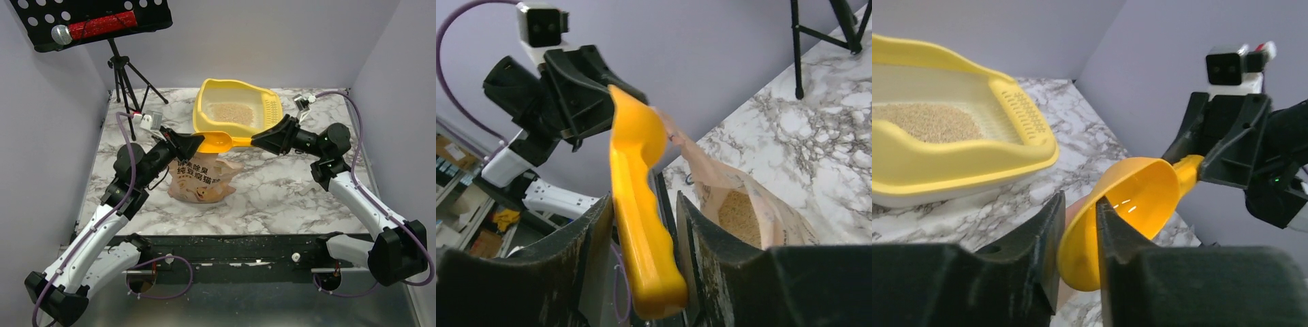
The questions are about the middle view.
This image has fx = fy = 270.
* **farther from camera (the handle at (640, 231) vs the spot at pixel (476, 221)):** the spot at pixel (476, 221)
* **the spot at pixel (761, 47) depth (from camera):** 724 millimeters
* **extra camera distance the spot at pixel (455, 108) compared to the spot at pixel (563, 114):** 402 millimeters
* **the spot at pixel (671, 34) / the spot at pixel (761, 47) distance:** 253 millimeters
